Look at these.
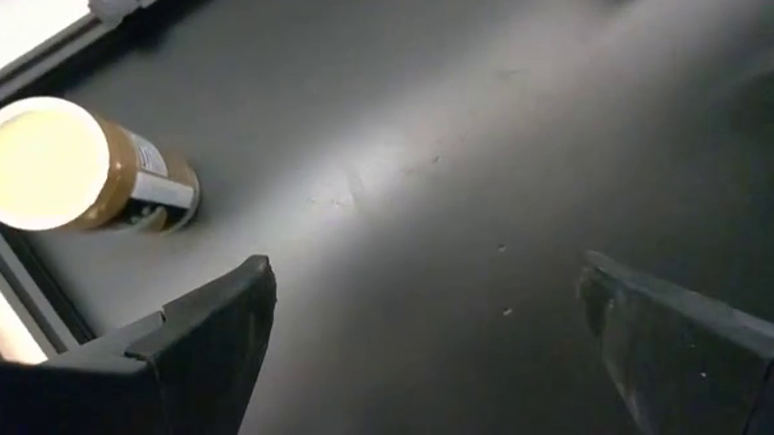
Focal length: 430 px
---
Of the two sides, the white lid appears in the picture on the left.
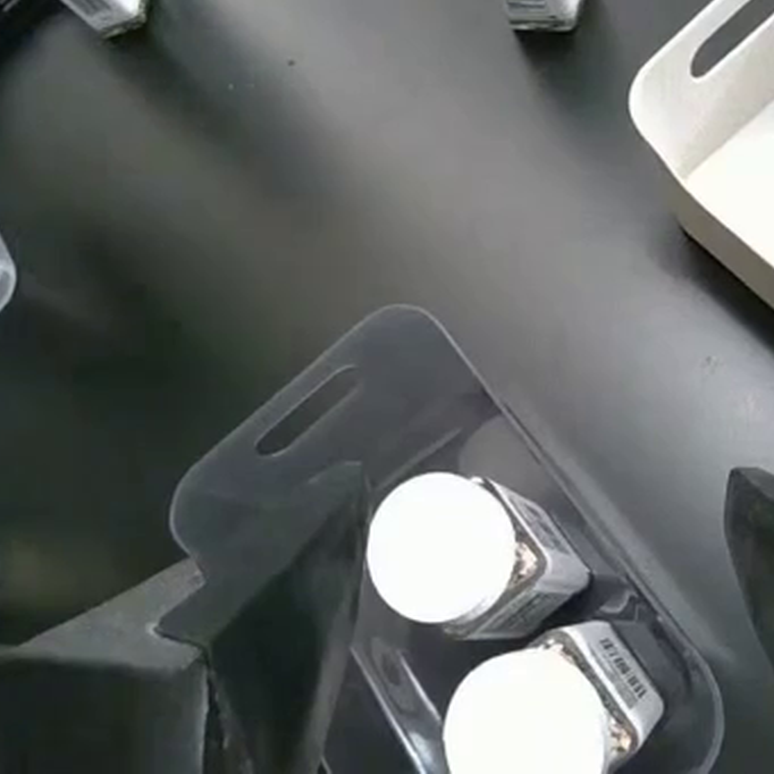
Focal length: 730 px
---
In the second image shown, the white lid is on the right.
